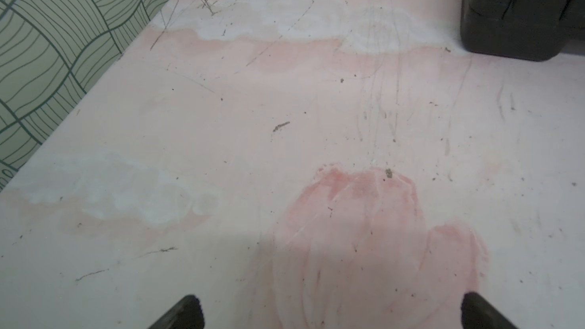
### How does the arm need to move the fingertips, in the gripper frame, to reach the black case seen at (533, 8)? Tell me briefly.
Shift 5.4 in to the right, 3.6 in up and 5.6 in forward.

